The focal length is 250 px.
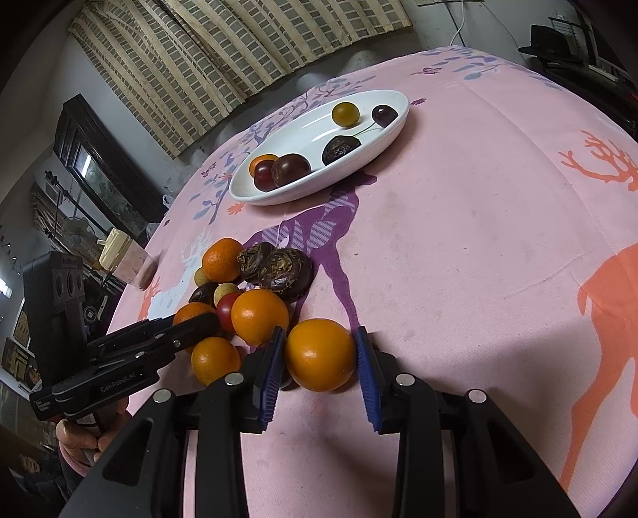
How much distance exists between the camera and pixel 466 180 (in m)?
0.148

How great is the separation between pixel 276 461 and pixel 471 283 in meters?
0.144

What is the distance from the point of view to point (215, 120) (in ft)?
2.994

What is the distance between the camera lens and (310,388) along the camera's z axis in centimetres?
10.8

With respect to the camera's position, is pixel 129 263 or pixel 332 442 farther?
pixel 129 263

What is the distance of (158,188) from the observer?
1439mm

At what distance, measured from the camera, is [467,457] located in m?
0.047

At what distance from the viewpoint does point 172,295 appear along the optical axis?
29.5 centimetres

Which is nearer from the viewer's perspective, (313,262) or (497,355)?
(497,355)

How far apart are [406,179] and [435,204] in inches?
1.67

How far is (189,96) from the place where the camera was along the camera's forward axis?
2.603ft

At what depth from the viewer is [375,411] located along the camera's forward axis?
7.1cm

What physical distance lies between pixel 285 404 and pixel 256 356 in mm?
52

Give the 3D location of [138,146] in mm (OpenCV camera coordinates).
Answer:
(-1215, -835, 1146)

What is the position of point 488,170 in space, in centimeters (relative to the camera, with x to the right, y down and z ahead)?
(12.5, -7.6, 14.1)

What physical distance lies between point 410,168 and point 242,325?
180 mm

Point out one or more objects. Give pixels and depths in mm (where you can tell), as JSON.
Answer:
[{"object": "woven blind", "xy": [239, 48]}, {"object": "bright orange fruit", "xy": [319, 354], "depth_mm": 103}]

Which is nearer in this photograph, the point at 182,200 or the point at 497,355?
the point at 497,355
